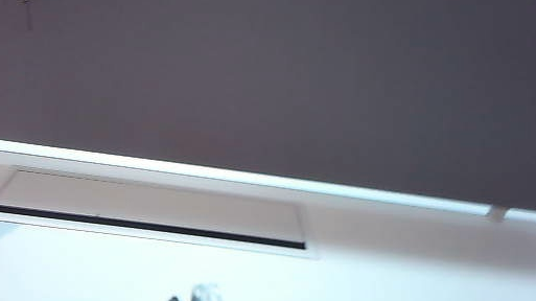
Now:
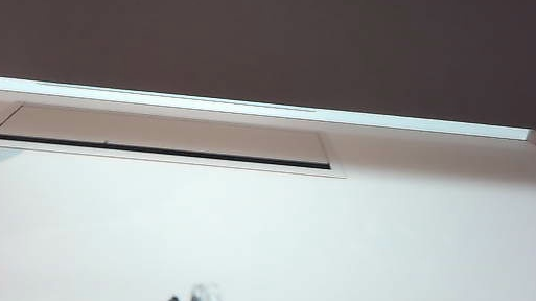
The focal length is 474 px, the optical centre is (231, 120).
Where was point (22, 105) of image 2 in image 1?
[18, 168]
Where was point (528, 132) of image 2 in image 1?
[489, 207]
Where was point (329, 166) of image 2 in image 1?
[304, 245]
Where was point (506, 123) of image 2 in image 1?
[468, 199]
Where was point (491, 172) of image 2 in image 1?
[451, 253]
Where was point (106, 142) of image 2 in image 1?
[97, 215]
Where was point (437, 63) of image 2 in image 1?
[407, 145]
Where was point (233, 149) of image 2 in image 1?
[216, 225]
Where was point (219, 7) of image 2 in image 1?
[210, 87]
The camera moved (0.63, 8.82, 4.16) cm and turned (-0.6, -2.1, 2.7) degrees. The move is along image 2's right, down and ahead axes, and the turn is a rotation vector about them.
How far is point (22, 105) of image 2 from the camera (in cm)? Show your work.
Match in image 1: (18, 168)
Lens distortion: small
Corrected for the turn = (18, 168) rotated by (0.6, 2.1, -2.7) degrees = (41, 172)
Parallax in y = 172 - 105 = 67 px
Pixels from centre = 172 - 120 = 52 px
Depth = (focal length · move down - pixels from centre · move ahead) / parallax = (474 · 8.82 - 52 · 4.16) / 67 = (4180.68 - 216.32) / 67 = 3964.36 / 67 = 59.2 cm
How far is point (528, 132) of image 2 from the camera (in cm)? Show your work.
Match in image 1: (489, 207)
Lens distortion: small
Corrected for the turn = (489, 207) rotated by (0.6, 2.1, -2.7) degrees = (515, 191)
Parallax in y = 191 - 132 = 59 px
Pixels from centre = 191 - 120 = 71 px
Depth = (focal length · move down - pixels from centre · move ahead) / parallax = (474 · 8.82 - 71 · 4.16) / 59 = (4180.68 - 295.36) / 59 = 3885.32 / 59 = 65.9 cm
